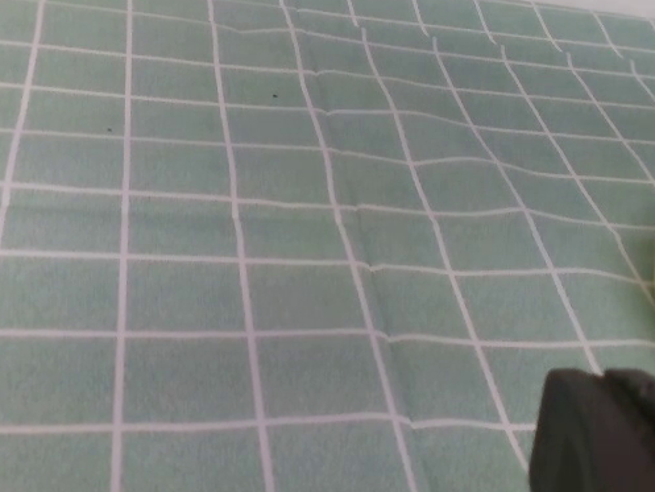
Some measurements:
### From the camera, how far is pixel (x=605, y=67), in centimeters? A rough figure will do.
Pixel (x=605, y=67) sits about 54 centimeters away.

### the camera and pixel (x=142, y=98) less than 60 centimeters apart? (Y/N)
Y

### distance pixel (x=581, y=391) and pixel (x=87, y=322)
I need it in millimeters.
Close to 221 millimeters.

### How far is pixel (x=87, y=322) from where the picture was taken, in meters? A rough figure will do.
About 0.29 meters.

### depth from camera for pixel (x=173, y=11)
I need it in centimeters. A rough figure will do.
It's roughly 47 centimeters from the lens.

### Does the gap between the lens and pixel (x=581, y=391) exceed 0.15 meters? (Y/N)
N

